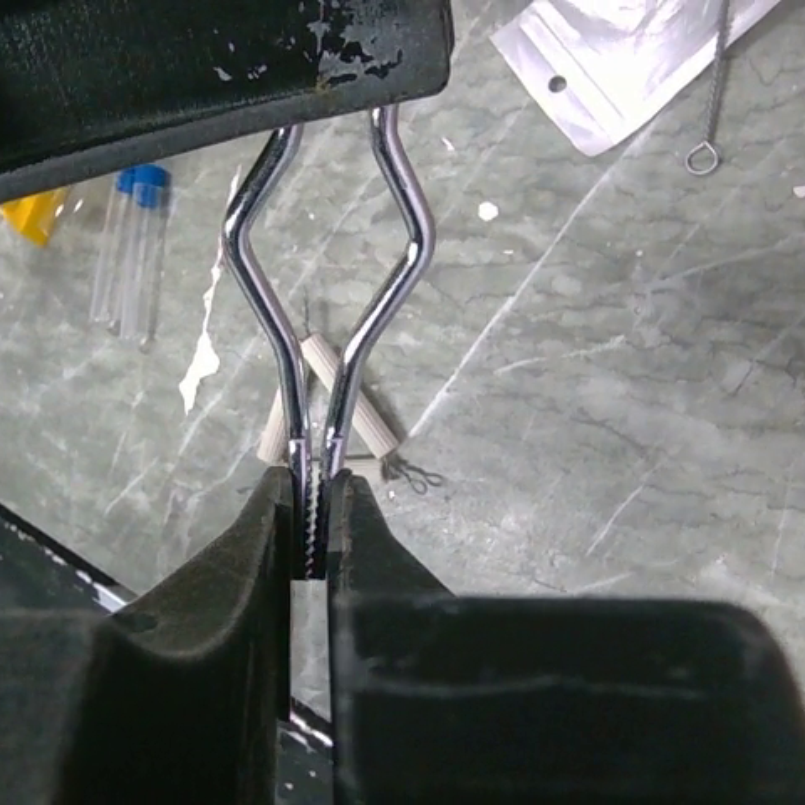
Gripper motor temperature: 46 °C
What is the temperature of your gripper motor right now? 46 °C
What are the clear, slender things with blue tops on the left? Capped plastic test tubes
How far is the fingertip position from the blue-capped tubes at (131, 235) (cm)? Approx. 24.7 centimeters.
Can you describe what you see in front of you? I see a grey-green marbled surface with white scratches and chips, and my dark gripper is around the tips of shiny metal tongs. Behind the tongs is a triangle of pale rods joined with wire. There are also clear tubes with blue caps and something yellow on the left, and a whitish plastic pouch and a twisted wire with a looped end at the upper right.
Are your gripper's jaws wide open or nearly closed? They are nearly closed, with the tips of a metal tool between them.
